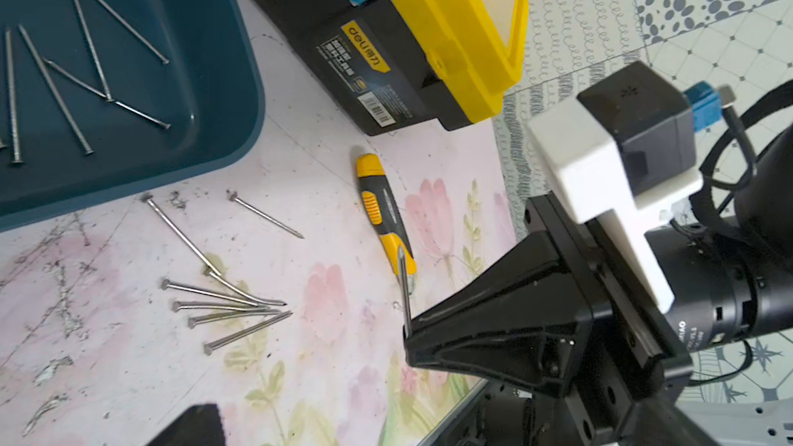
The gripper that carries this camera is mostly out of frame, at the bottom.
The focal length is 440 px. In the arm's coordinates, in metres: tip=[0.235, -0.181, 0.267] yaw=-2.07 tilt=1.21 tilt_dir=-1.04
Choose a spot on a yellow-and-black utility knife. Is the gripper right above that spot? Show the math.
Yellow-and-black utility knife: pixel (387, 218)
Where the gripper would land: (35, 419)
Offset right in the picture ≈ 0.235 m
Offset up in the picture ≈ 0.174 m
Picture right, in the arm's axes = (cos(yaw), sin(yaw)) = (cos(-2.07), sin(-2.07)) = (-0.479, -0.878)
Picture up, in the arm's axes = (-sin(yaw), cos(yaw)) = (0.878, -0.479)
Move = offset right × picture right + offset up × picture up = 0.235 × (-0.479, -0.878) + 0.174 × (0.878, -0.479) = (0.040, -0.290) m
Goal = tip + move = (0.235, -0.181) + (0.040, -0.290) = (0.275, -0.471) m
Length of the move = √(0.040² + (-0.290)²) = 0.293 m
Lined up (within 0.02 m)? 0.293 ≥ 0.02, so no
